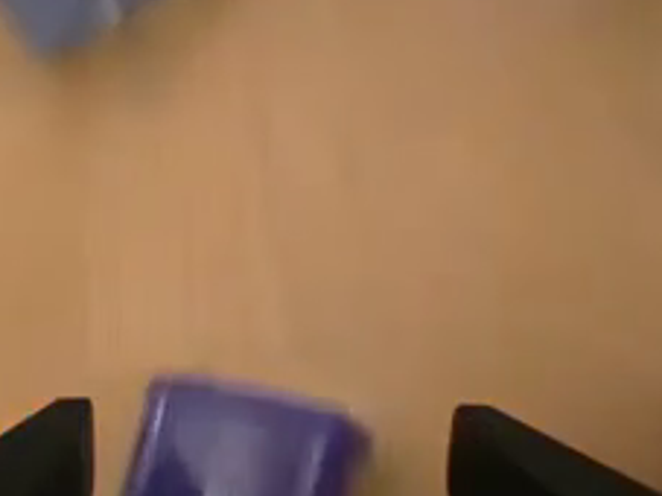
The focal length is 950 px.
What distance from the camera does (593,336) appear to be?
140mm

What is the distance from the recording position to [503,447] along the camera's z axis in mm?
95

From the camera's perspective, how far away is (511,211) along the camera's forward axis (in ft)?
0.484

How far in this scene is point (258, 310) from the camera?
14.9cm

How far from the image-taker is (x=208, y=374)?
5.75 inches

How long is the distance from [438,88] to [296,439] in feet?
0.213

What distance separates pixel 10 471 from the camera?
0.080 m

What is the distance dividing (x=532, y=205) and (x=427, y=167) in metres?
0.017

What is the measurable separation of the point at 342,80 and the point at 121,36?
1.68 inches

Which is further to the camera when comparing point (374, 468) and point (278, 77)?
point (278, 77)

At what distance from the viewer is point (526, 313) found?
0.142 meters

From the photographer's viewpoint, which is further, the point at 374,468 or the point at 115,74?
the point at 115,74

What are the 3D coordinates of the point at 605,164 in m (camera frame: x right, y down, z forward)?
(0.039, -0.012, 0.148)

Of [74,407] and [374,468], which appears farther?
[374,468]

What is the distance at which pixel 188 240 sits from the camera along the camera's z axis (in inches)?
6.07

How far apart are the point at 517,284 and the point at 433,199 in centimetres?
1.8

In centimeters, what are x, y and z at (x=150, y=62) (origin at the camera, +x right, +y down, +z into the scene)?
(-3.3, -3.3, 16.7)

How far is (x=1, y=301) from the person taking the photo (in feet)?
0.511

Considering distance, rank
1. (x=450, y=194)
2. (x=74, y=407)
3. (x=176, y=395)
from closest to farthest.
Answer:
(x=74, y=407) < (x=176, y=395) < (x=450, y=194)

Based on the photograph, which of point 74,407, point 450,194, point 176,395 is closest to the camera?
point 74,407

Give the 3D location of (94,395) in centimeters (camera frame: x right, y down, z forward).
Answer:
(-3.8, 2.4, 14.8)
